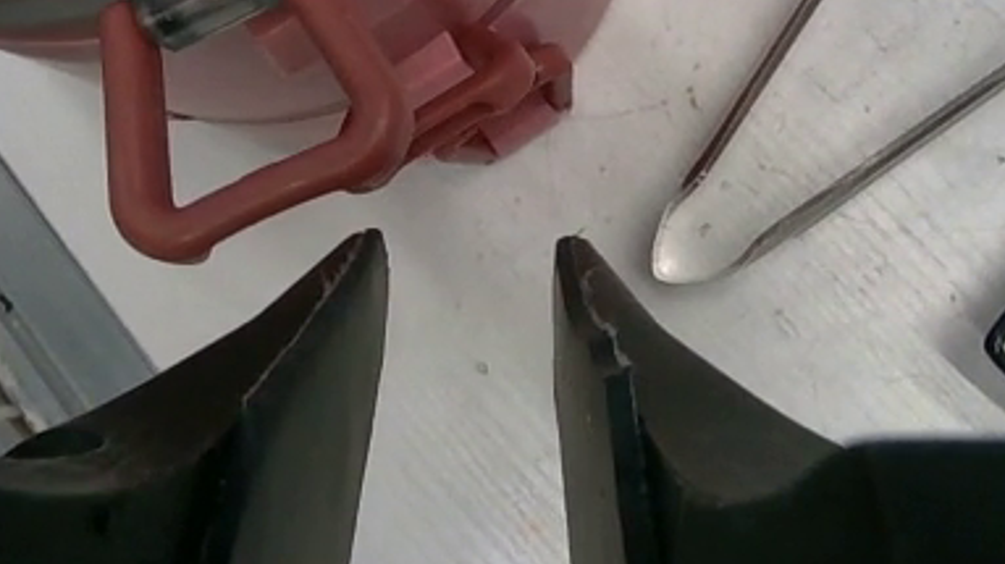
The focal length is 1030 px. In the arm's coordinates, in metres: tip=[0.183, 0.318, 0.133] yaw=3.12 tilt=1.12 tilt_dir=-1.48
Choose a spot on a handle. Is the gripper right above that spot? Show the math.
Handle: pixel (366, 153)
Going straight down, the gripper lands at: (587, 313)
Gap right in the picture ≈ -0.003 m
Gap up in the picture ≈ 0.009 m
Picture right, in the arm's axes = (cos(yaw), sin(yaw)) = (cos(3.12), sin(3.12)) = (-1.000, 0.022)
Picture up, in the arm's axes = (-sin(yaw), cos(yaw)) = (-0.022, -1.000)
Move = gap right * picture right + gap up * picture up = -0.003 * (-1.000, 0.022) + 0.009 * (-0.022, -1.000) = (0.003, -0.009) m
New position = tip + move = (0.183, 0.318) + (0.003, -0.009) = (0.186, 0.309) m
Distance to move = sqrt(0.003^2 + (-0.009)^2) = 0.009 m
Lined up (within 0.02 m)? 0.009 < 0.02, so yes
